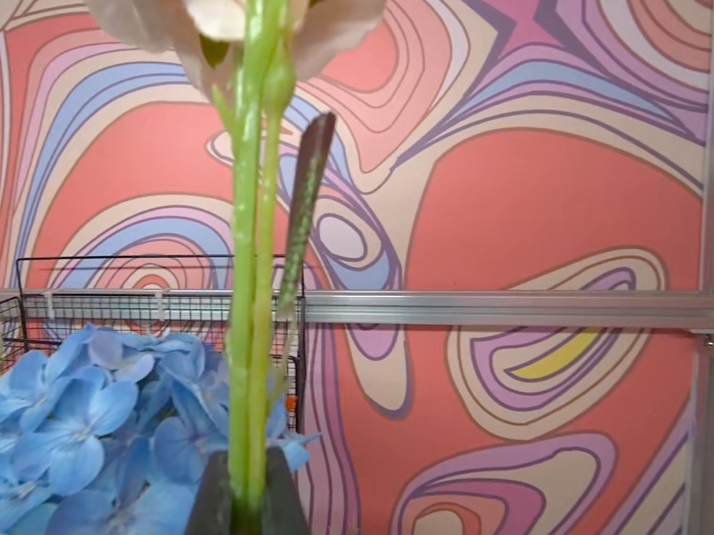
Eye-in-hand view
checking depth order, the point at (x=613, y=58) or the point at (x=183, y=58) nearer the camera? Use a full sentence. -> The point at (x=613, y=58) and the point at (x=183, y=58) differ in depth, and the closer of them is the point at (x=183, y=58).
Guess how far the point at (x=564, y=223) is from the lens. Use a full sentence. -> In this image, the depth of the point at (x=564, y=223) is roughly 53.0 cm.
So how far is the point at (x=520, y=128) from the point at (x=183, y=58)? Use a full sentence. -> Taking depth into account, the point at (x=520, y=128) and the point at (x=183, y=58) are 50.1 cm apart.
what depth is the point at (x=67, y=23) at
Use a full sentence. -> Looking through the camera, the point at (x=67, y=23) is about 45.6 cm away.
camera to the point at (x=123, y=188) distance pls
Use a full sentence. -> The range from the camera to the point at (x=123, y=188) is 49.3 cm.
From this vantage point, how far off is the point at (x=621, y=77)? Use a full sentence. -> Seen from the camera, the point at (x=621, y=77) lies at a depth of 51.0 cm.
depth of the point at (x=520, y=128)
Use a full sentence. -> The range from the camera to the point at (x=520, y=128) is 51.5 cm.
